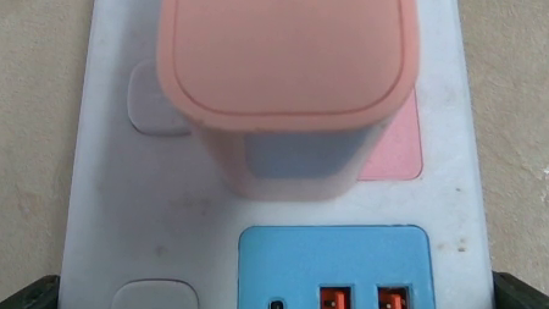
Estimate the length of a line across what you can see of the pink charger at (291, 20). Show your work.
True size ≈ 2.7 cm
Endpoints: (161, 20), (416, 20)
Size in the image = 416 - 161 = 255 px
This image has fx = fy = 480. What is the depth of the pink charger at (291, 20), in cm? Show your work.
Distance = focal length * true size / size in the image = 480 * 2.7 / 255 = 5.1 cm
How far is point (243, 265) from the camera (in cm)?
8.3
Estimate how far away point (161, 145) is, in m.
0.090
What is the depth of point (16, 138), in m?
0.168
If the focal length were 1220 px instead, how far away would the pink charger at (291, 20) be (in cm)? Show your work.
Distance = focal length * true size / size in the image = 1220 * 2.7 / 255 = 12.9 cm
